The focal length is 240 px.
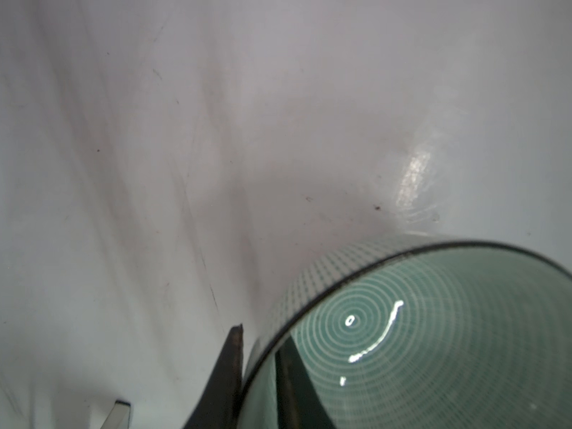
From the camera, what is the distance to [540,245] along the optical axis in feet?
0.434

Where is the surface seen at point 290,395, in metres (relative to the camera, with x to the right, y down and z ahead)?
(0.001, 0.044, 0.064)

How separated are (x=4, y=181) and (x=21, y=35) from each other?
0.222 feet

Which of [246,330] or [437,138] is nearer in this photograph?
[437,138]

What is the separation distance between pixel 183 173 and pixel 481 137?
0.137m

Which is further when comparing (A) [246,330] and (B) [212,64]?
(A) [246,330]

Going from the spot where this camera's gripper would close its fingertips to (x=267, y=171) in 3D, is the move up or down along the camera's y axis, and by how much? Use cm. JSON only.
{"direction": "up", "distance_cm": 6.6}

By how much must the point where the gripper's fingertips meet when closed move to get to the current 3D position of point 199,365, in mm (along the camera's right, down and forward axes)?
(-40, 40, 48)

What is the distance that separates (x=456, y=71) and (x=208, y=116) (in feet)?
0.354

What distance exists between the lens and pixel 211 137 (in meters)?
0.108

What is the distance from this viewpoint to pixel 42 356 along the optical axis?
0.135 meters

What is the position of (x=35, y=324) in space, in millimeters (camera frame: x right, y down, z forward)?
(-151, 63, 129)

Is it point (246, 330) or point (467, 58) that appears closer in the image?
point (467, 58)

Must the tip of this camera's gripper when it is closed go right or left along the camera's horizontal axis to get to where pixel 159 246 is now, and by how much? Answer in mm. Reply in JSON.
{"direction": "left", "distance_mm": 55}

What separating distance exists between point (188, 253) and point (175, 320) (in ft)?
0.134

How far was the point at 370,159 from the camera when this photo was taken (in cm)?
11.6

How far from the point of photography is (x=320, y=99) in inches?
4.22

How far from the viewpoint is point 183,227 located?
4.71 inches

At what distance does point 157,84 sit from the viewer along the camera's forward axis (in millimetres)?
100

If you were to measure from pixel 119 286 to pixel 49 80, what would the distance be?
0.337 ft

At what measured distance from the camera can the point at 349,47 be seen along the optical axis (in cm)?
10.2

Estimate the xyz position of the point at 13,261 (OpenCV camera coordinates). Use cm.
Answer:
(-15.4, 2.6, 11.8)

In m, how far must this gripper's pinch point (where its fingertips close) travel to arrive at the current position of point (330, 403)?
0.066

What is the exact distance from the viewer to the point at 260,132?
0.109 metres
